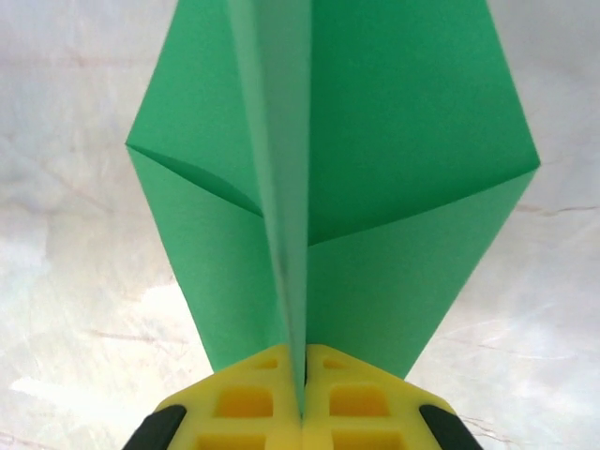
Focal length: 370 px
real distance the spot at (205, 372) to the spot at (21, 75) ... 124 mm.
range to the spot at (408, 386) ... 68 mm.
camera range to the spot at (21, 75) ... 124 mm.
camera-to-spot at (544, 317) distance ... 120 mm.
